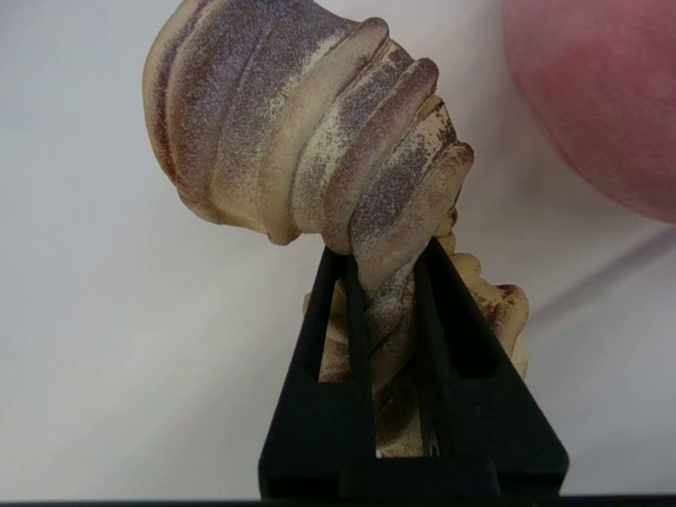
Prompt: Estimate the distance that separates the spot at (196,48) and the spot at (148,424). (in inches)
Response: Around 7.1 inches.

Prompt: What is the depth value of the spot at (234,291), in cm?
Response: I'd estimate 18.9 centimetres.

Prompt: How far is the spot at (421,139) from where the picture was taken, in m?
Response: About 0.092 metres from the camera.

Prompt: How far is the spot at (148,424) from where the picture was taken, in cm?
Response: It's 21.0 centimetres away.

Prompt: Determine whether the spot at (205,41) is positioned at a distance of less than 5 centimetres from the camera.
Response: No

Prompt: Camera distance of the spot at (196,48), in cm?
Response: I'd estimate 8.8 centimetres.

